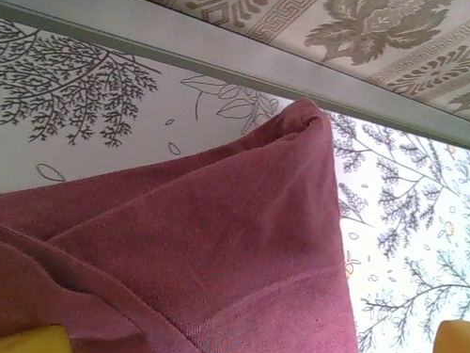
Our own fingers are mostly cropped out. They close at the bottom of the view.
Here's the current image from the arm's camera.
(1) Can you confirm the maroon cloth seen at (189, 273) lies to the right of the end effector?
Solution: no
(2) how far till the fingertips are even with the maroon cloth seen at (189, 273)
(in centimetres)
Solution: approx. 2.2 cm
